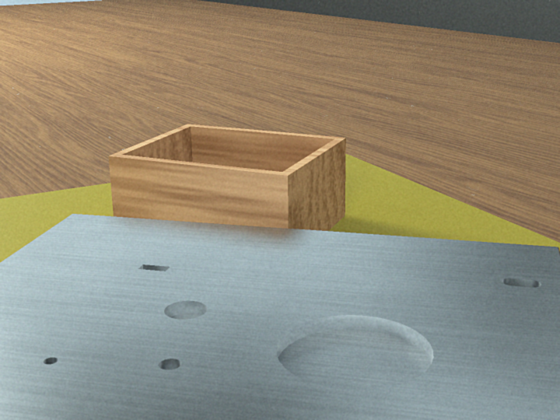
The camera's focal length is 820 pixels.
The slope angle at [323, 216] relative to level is 90 degrees.
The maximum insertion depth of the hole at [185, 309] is 0.2 inches.
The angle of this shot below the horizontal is 18 degrees.
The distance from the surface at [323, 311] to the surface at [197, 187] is 5.2 inches.
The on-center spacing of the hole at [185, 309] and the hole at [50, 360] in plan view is 1.9 inches.
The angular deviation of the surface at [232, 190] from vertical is 0 degrees.
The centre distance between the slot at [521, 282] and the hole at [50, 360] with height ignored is 6.1 inches.
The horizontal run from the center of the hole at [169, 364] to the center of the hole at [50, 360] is 1.3 inches.
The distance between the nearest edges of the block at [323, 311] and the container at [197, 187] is 0.9 inches.
